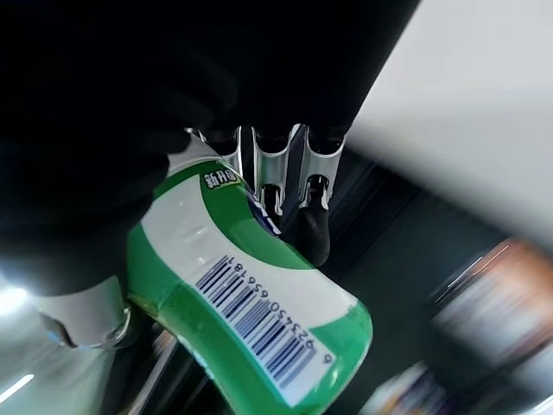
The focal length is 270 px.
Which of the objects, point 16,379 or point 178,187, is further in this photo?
point 16,379

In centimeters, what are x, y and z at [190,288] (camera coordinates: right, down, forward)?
(-1.9, 1.8, 7.3)

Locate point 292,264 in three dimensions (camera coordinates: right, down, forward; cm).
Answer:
(0.9, 1.3, 8.3)

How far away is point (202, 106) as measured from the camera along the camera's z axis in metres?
0.064

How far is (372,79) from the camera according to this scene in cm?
8.1

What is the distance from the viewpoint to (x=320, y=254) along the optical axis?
0.108 meters

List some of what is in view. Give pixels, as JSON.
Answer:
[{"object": "green can", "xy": [251, 319]}]

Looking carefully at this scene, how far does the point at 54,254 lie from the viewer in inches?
2.38

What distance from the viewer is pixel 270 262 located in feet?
0.262

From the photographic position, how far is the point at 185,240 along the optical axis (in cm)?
7.9

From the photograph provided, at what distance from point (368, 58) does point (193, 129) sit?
48 mm

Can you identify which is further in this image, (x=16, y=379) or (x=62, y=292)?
(x=16, y=379)

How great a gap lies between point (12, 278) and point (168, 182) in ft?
0.147

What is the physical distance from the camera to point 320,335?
0.227 ft

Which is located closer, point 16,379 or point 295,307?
point 295,307

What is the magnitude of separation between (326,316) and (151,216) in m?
0.058

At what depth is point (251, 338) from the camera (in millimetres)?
68
